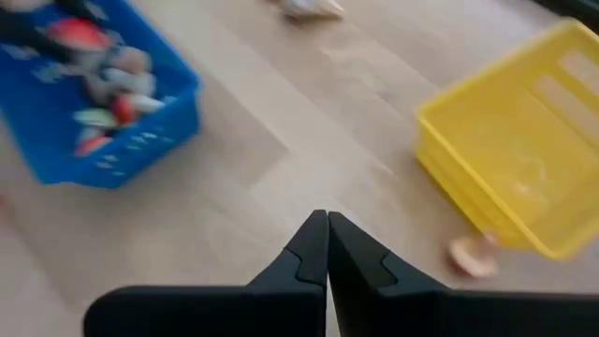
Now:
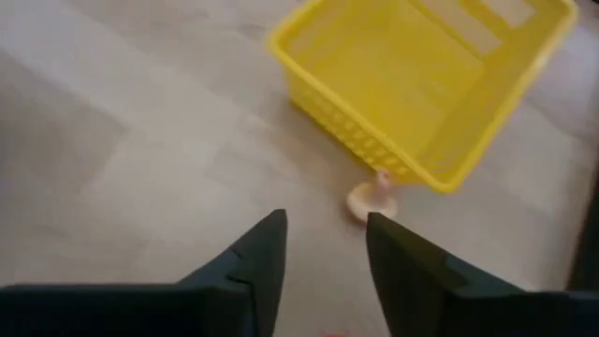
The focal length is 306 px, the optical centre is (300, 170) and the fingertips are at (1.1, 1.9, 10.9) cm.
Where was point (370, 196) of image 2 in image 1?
[473, 249]
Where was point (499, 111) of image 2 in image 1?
out of view
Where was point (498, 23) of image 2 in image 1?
out of view
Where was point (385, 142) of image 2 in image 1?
[502, 206]
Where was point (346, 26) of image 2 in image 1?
[477, 108]
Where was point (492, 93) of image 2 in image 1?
out of view
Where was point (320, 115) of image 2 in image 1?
[439, 172]
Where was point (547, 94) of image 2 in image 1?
out of view
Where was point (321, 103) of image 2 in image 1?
[446, 162]
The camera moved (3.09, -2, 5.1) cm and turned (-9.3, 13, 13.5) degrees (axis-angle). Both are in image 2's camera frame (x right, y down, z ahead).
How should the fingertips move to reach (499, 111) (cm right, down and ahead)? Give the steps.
Match in image 1: out of view, so can't triangulate
Estimated depth ≈ 15.2 cm
Right of the camera = (x - centre x) × depth / focal length = (499 - 300) × 15.2 / 306 = 9.9 cm
Down from the camera = (y - centre y) × depth / focal length = (111 - 170) × 15.2 / 306 = -2.9 cm
Offset = (right, down, depth) - fingertips = (9.9, -2.9, 15.2) - (1.1, 1.9, 10.9) = (8.8, -4.8, 4.3) cm
Between the fingers? no
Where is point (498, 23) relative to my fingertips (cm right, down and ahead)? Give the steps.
Match in image 1: out of view, so can't triangulate
Estimated depth ≈ 20.8 cm
Right of the camera ≈ 13.6 cm
Down from the camera ≈ -10.1 cm
Offset = (right, down, depth) - fingertips = (13.6, -10.1, 20.8) - (1.1, 1.9, 10.9) = (12.5, -12.0, 9.9) cm
Between the fingers? no
